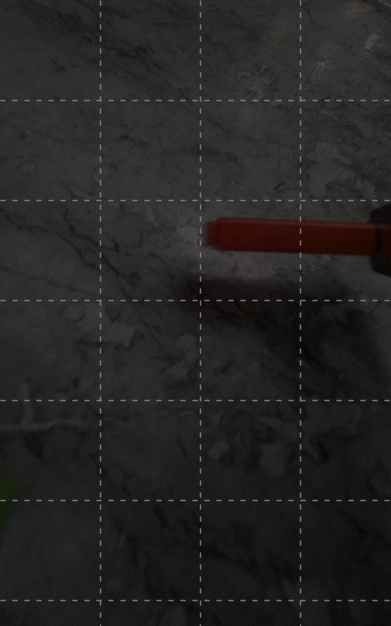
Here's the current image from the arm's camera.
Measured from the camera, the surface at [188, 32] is 14.6 centimetres away.
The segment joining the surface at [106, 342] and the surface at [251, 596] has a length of 5.7 centimetres.
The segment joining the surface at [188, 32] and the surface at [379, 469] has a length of 19.7 centimetres.
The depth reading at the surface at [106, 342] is 8.6 centimetres.
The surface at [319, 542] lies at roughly 8.0 centimetres from the camera.
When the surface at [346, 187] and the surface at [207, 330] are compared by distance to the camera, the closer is the surface at [207, 330].
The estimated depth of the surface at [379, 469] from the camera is 8.7 centimetres.
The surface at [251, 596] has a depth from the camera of 7.5 centimetres.
